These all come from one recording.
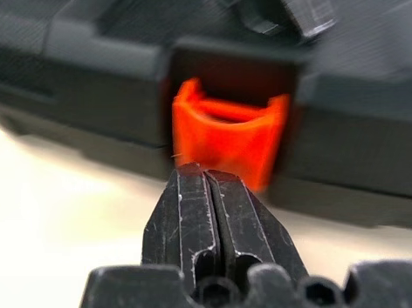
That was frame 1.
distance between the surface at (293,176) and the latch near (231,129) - 2.9 cm
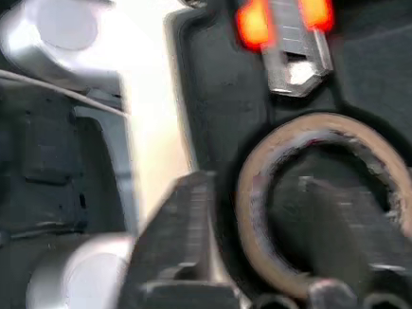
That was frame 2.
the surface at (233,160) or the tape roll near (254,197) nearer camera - the tape roll near (254,197)
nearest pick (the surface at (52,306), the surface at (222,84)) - the surface at (222,84)
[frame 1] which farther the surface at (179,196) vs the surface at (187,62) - the surface at (187,62)
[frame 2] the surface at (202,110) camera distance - 13.5 cm
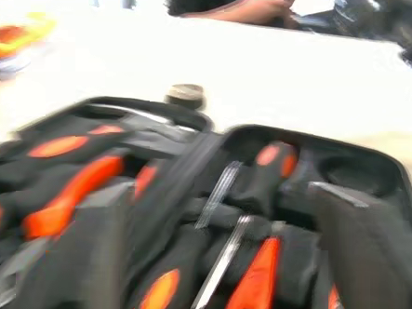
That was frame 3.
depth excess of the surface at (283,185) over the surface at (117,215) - 16.6 cm
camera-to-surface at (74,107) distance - 32.1 cm
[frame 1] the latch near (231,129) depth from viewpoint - 9.0 cm
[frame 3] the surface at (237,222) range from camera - 21.4 cm
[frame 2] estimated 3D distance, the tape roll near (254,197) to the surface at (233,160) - 2.3 cm
